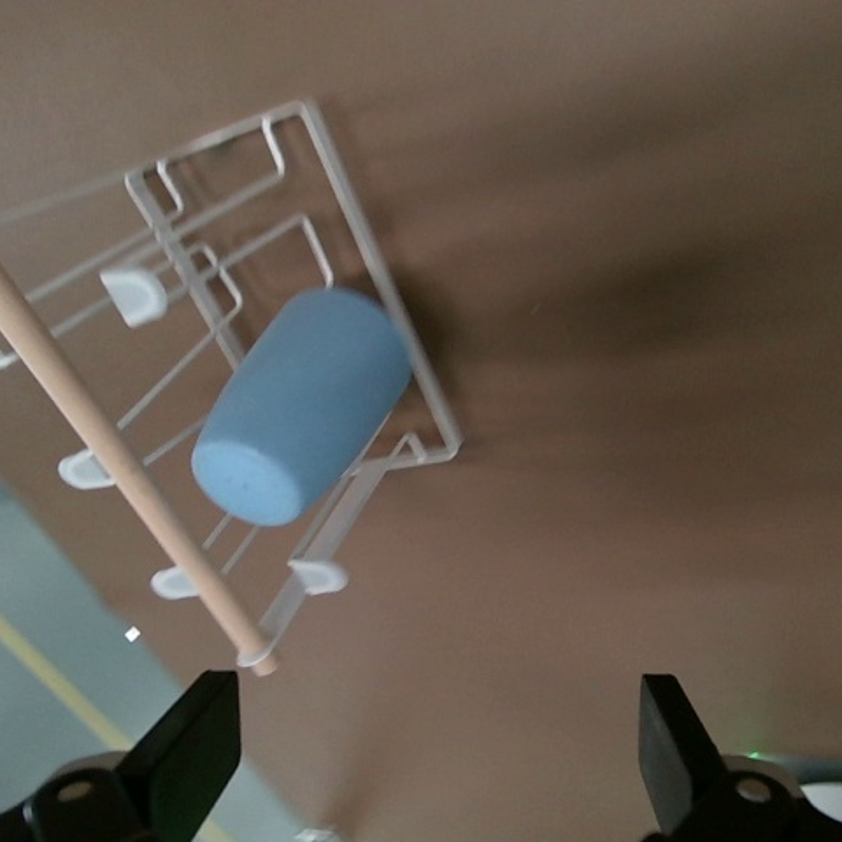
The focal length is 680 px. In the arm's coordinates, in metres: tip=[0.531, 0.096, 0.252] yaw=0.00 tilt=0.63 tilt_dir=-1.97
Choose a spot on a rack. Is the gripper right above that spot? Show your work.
Rack: at (379, 283)
Spot straight below the gripper: (594, 255)
Offset right in the picture ≈ -0.124 m
Offset up in the picture ≈ -0.027 m
Picture right, in the arm's axes = (cos(yaw), sin(yaw)) = (cos(0.00), sin(0.00)) = (1.000, 0.000)
Picture up, in the arm's axes = (-sin(yaw), cos(yaw)) = (0.000, 1.000)
Move = offset right × picture right + offset up × picture up = -0.124 × (1.000, 0.000) + (-0.027) × (0.000, 1.000) = (-0.124, -0.027) m
Target = tip + move = (0.531, 0.096) + (-0.124, -0.027) = (0.407, 0.069) m
Distance to move = √((-0.124)² + (-0.027)²) = 0.127 m
Lined up (within 0.02 m)? 0.127 ≥ 0.02, so no
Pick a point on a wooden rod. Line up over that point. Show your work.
Wooden rod: at (95, 437)
Spot straight below the gripper: (594, 255)
Offset right in the picture ≈ -0.182 m
Offset up in the picture ≈ -0.023 m
Picture right, in the arm's axes = (cos(yaw), sin(yaw)) = (cos(0.00), sin(0.00)) = (1.000, 0.000)
Picture up, in the arm's axes = (-sin(yaw), cos(yaw)) = (0.000, 1.000)
Move = offset right × picture right + offset up × picture up = -0.182 × (1.000, 0.000) + (-0.023) × (0.000, 1.000) = (-0.182, -0.023) m
Target = tip + move = (0.531, 0.096) + (-0.182, -0.023) = (0.349, 0.073) m
Distance to move = √((-0.182)² + (-0.023)²) = 0.183 m
Lined up to begin with (within 0.02 m)? 0.183 ≥ 0.02, so no
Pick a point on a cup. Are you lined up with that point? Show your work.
Cup: at (300, 430)
Spot straight below the gripper: (594, 255)
Offset right in the picture ≈ -0.106 m
Offset up in the picture ≈ -0.031 m
Picture right, in the arm's axes = (cos(yaw), sin(yaw)) = (cos(0.00), sin(0.00)) = (1.000, 0.000)
Picture up, in the arm's axes = (-sin(yaw), cos(yaw)) = (0.000, 1.000)
Move = offset right × picture right + offset up × picture up = -0.106 × (1.000, 0.000) + (-0.031) × (0.000, 1.000) = (-0.106, -0.031) m
Target = tip + move = (0.531, 0.096) + (-0.106, -0.031) = (0.425, 0.065) m
Distance to move = √((-0.106)² + (-0.031)²) = 0.110 m
Lined up (within 0.02 m)? 0.110 ≥ 0.02, so no
